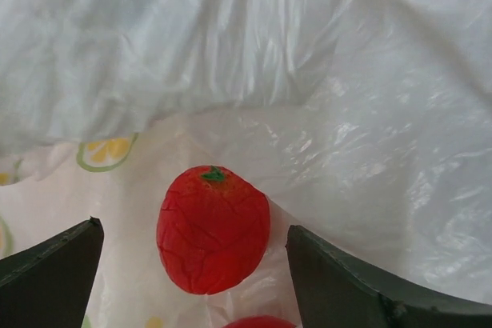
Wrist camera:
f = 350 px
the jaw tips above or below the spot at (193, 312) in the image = above
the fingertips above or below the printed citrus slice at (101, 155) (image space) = below
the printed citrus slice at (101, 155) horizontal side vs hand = left
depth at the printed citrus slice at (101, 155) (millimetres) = 264
